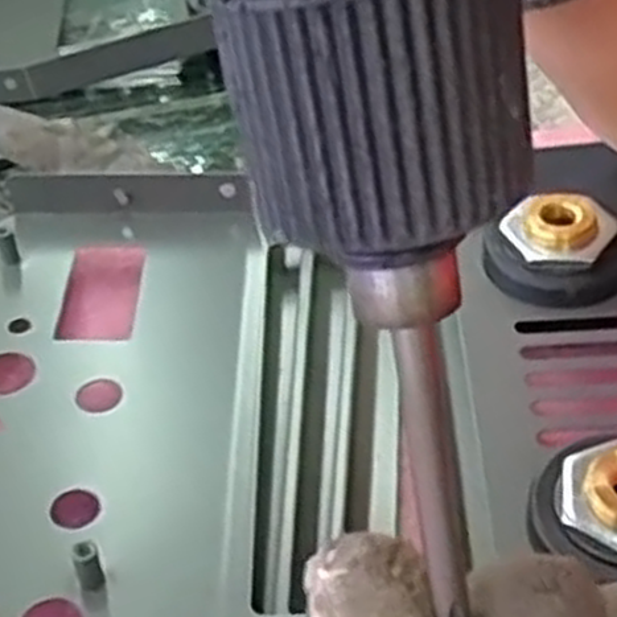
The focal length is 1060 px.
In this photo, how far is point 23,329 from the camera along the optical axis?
0.279 metres

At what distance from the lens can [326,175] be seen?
0.344ft

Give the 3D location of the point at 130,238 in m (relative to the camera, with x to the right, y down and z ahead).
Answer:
(-0.054, -0.021, 0.319)

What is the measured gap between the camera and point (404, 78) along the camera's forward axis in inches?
3.93

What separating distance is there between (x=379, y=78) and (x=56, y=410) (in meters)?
0.179

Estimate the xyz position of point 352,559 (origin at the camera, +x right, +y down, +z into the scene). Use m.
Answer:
(0.006, 0.034, 0.144)

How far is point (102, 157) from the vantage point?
0.343 meters

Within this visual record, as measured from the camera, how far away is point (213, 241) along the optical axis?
0.316 m

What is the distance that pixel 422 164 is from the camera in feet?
0.339

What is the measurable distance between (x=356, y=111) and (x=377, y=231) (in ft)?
0.041

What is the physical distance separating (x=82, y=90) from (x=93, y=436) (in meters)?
0.197

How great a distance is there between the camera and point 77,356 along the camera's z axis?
27.3cm

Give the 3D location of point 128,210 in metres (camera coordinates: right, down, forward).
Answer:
(-0.054, -0.029, 0.314)

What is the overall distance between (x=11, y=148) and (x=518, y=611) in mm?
253

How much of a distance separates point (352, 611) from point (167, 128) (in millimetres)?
273

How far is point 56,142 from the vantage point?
341 mm

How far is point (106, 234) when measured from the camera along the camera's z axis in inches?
12.57
